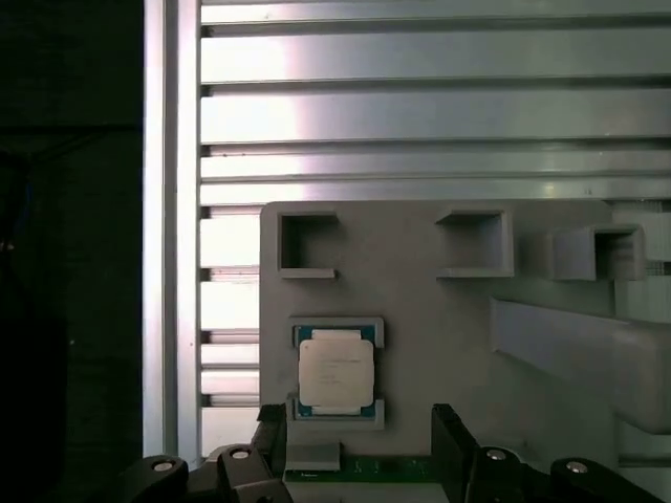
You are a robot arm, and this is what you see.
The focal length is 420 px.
- pixel (582, 132) z distance from camera (cm): 26.2
- true distance the fixture plate @ (440, 324) to pixel (582, 132) (cm): 15.2
- d(the cpu @ (337, 373), pixel (274, 41)) (cm): 21.4
- the fixture plate @ (440, 324) distance from lens (cm): 25.3
- Euclidean pixel (298, 415)–pixel (319, 373) (cm): 2.9
